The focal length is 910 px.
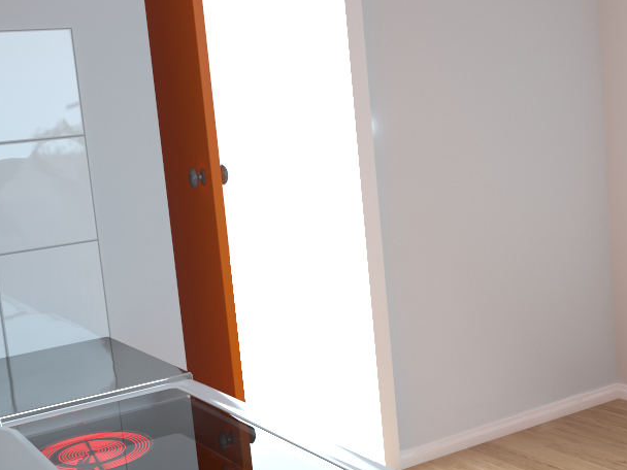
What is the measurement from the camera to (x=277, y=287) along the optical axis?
1340 centimetres

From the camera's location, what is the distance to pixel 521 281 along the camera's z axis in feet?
11.3

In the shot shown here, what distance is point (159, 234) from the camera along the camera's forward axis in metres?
1.68

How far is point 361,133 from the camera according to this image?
9.80 ft

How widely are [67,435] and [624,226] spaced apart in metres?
2.95

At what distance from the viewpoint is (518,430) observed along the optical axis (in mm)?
3443

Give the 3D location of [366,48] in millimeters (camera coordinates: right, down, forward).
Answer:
(172, -608, 3017)

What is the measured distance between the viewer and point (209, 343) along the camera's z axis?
1.86 meters

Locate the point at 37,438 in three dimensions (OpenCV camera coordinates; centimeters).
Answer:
(-33, 25, 108)

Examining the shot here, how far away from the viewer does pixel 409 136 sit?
3130mm

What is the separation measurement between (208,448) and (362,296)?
1113 centimetres

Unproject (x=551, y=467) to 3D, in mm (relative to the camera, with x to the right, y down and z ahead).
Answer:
(788, 774, 3078)

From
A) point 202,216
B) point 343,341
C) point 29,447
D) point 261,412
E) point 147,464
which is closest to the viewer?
point 29,447

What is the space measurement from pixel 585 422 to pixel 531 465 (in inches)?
18.8

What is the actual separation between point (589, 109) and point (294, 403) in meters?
4.66

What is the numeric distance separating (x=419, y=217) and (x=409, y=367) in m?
0.52

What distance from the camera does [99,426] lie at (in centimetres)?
111

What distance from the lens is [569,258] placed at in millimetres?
3566

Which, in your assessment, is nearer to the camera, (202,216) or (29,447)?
(29,447)

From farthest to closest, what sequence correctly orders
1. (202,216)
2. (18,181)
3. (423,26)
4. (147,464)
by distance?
(423,26) > (202,216) > (18,181) > (147,464)

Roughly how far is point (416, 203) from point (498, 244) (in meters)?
0.41

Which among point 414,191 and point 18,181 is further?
point 414,191
